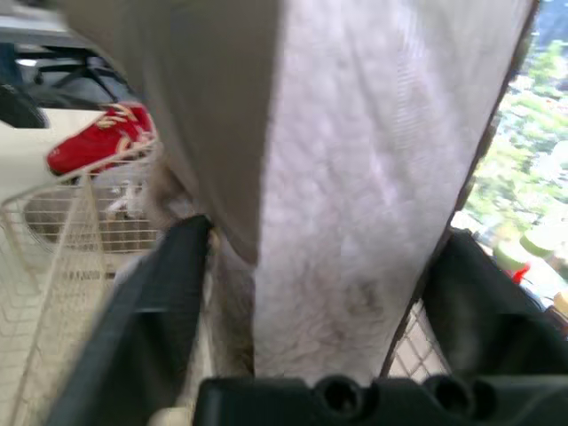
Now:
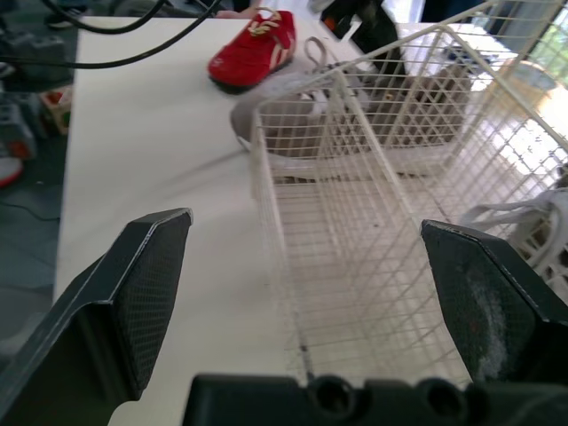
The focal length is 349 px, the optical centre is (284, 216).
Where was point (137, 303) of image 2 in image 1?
on the gripper
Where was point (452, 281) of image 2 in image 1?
on the gripper
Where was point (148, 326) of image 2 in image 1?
on the gripper
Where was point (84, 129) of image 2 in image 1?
out of view
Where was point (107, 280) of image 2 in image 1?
on the gripper
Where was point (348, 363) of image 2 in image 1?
out of view
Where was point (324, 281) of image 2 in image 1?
hidden
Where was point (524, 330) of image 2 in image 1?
on the gripper
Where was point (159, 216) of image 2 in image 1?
on the gripper
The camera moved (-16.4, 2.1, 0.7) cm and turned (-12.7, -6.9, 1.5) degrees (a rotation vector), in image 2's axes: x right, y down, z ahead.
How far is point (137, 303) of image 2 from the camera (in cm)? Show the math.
Same point in image 1: it moves with the camera, so can't triangulate
Depth by eye ~ 6.6 cm
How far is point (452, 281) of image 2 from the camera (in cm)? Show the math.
Same point in image 1: it moves with the camera, so can't triangulate
Depth by eye ~ 8.4 cm
